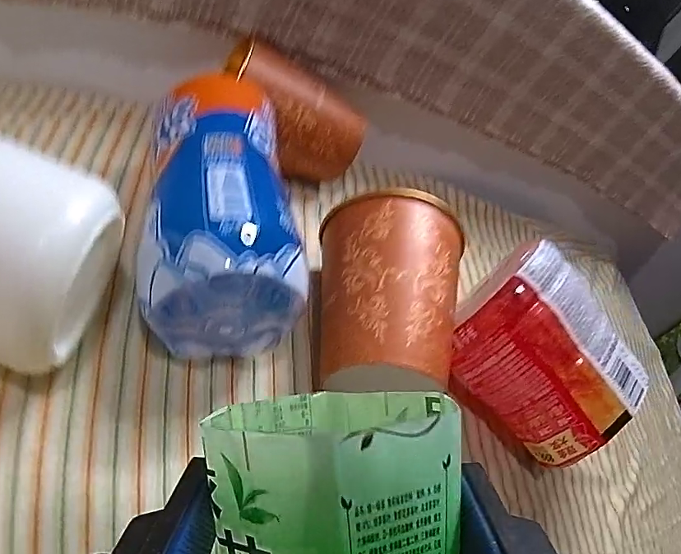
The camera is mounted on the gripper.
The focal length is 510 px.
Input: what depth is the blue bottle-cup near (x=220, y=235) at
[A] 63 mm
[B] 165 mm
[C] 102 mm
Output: [B]
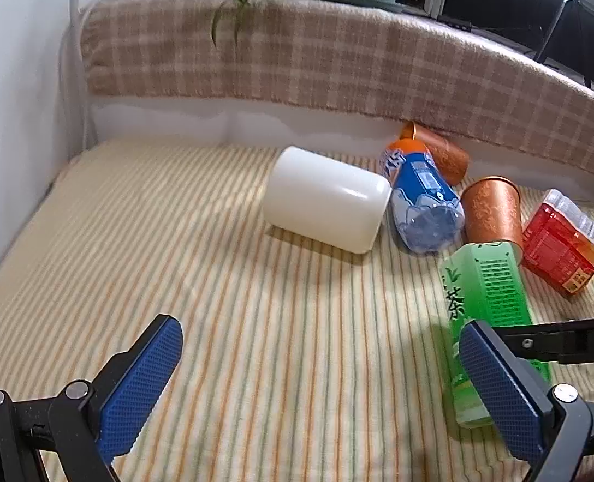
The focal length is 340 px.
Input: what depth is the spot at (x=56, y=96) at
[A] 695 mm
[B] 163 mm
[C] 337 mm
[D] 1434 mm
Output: [C]
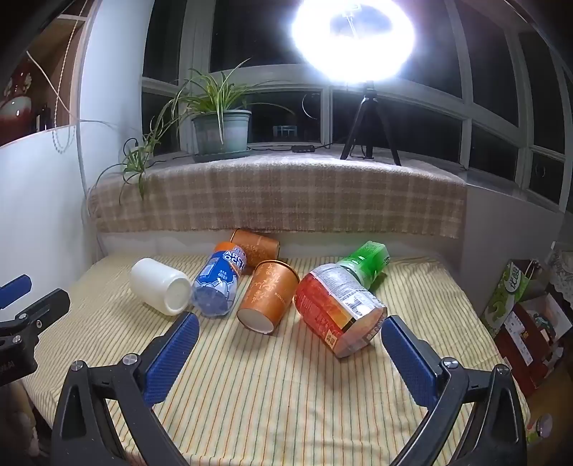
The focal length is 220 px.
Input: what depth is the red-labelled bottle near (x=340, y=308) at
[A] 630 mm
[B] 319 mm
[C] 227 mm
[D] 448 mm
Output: [C]
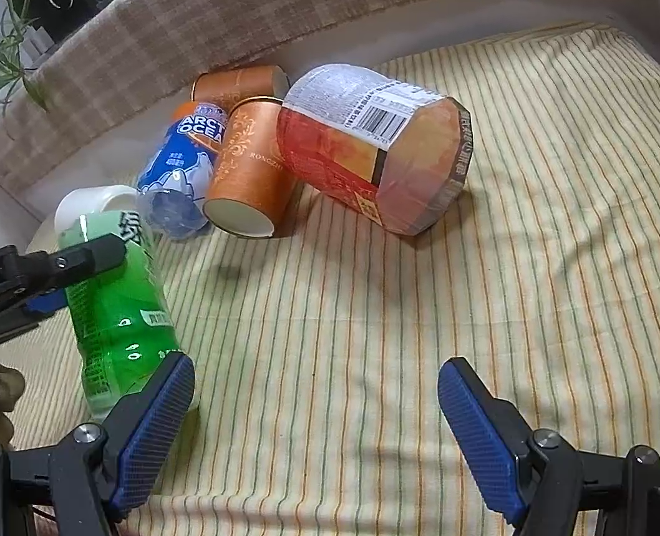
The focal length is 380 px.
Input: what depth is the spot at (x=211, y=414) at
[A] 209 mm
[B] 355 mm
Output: [A]
